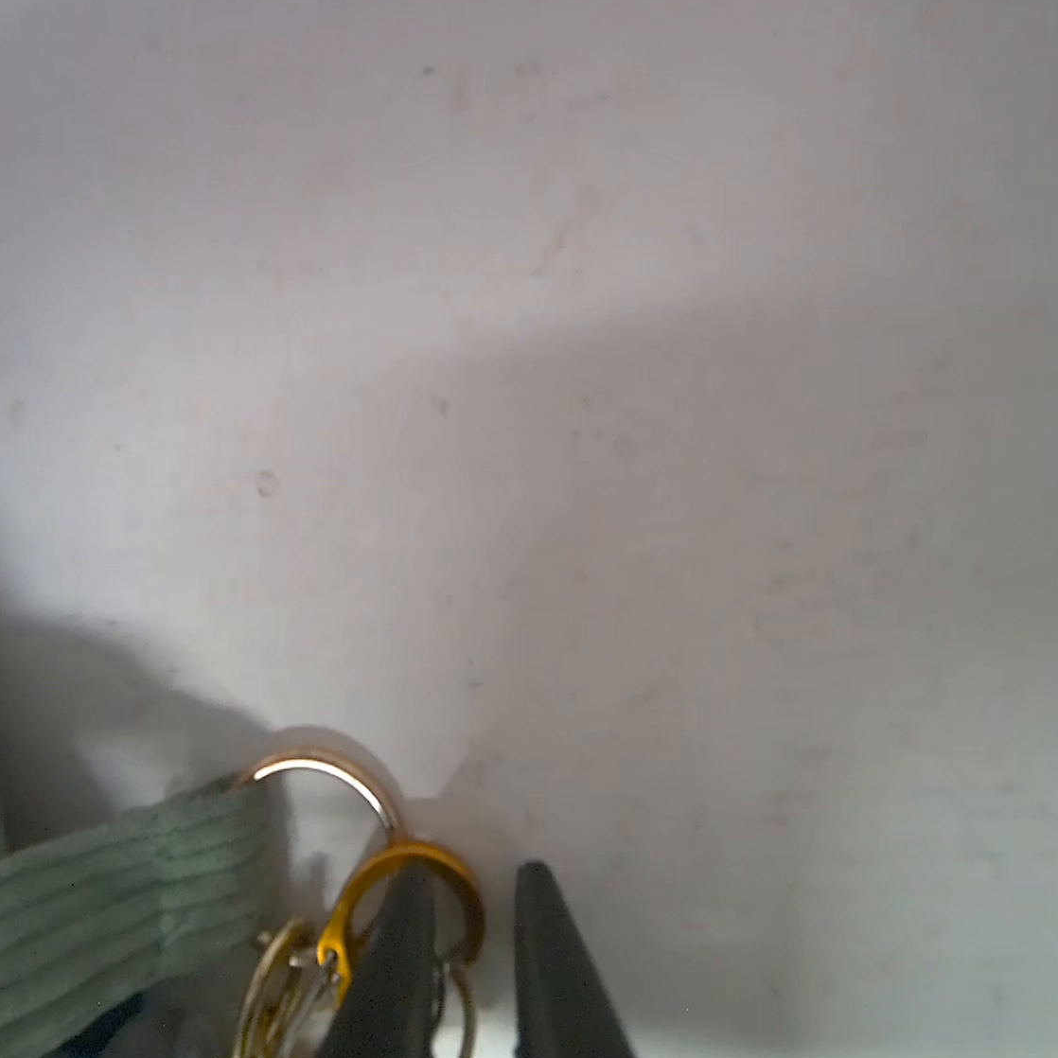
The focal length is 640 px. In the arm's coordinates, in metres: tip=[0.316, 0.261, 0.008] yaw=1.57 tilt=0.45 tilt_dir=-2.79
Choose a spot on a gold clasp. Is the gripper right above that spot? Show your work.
Gold clasp: at (470, 898)
Where the gripper would land: (473, 898)
Gap right in the picture: about 0.000 m
Gap up in the picture: about 0.003 m
Picture right, in the arm's axes = (cos(yaw), sin(yaw)) = (cos(1.57), sin(1.57)) = (0.001, 1.000)
Picture up, in the arm's axes = (-sin(yaw), cos(yaw)) = (-1.000, 0.001)
Move = gap right * picture right + gap up * picture up = 0.000 * (0.001, 1.000) + 0.003 * (-1.000, 0.001) = (-0.003, 0.000) m
New position = tip + move = (0.316, 0.261) + (-0.003, 0.000) = (0.313, 0.261) m
Length of the move = sqrt((-0.003)^2 + 0.000^2) = 0.003 m
Lined up (within 0.02 m)? 0.003 < 0.02, so yes
